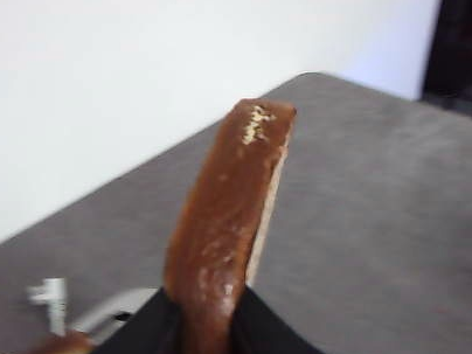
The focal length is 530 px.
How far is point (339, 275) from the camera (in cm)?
70.3
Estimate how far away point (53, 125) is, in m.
0.769
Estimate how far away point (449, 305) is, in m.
0.655
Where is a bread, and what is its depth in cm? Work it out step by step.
Location: (214, 249)
Opposite edges: (164, 266), (244, 285)
Span in the image = sqrt((244 - 164)^2 + (285 - 266)^2) = 82 px
True span ≈ 1.7 cm
Depth = focal length * true span / span in the image = 530 * 1.7 / 82 = 11.0 cm
